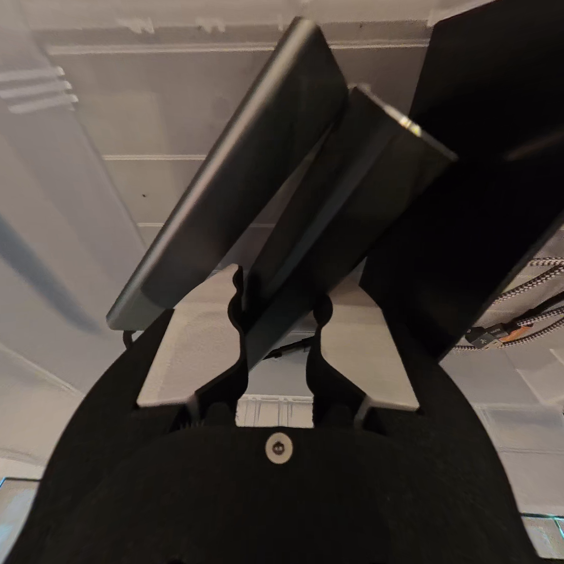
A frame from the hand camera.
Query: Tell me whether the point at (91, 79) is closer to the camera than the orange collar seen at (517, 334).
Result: Yes.
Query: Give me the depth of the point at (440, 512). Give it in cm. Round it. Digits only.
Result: 4
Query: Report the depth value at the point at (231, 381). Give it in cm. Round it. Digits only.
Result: 7
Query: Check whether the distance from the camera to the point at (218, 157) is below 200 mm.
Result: Yes.
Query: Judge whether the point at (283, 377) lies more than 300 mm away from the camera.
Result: No.
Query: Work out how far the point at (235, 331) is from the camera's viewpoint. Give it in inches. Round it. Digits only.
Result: 3
